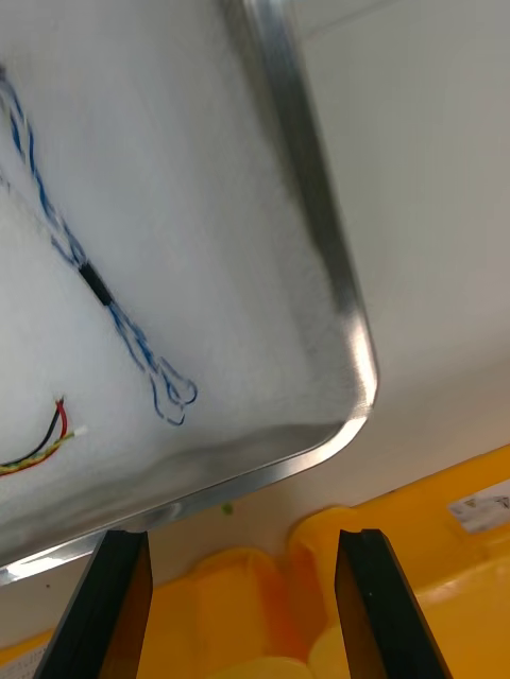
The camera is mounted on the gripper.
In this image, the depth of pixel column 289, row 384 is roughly 19.6 centimetres.
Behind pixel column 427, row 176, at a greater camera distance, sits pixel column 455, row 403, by 5.0 centimetres.
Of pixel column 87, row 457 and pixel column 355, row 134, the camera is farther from pixel column 87, row 457.
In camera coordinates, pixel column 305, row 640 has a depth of 18.9 centimetres.
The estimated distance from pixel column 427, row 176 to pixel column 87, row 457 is 19.7 centimetres.
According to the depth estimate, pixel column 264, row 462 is 18.2 centimetres from the camera.
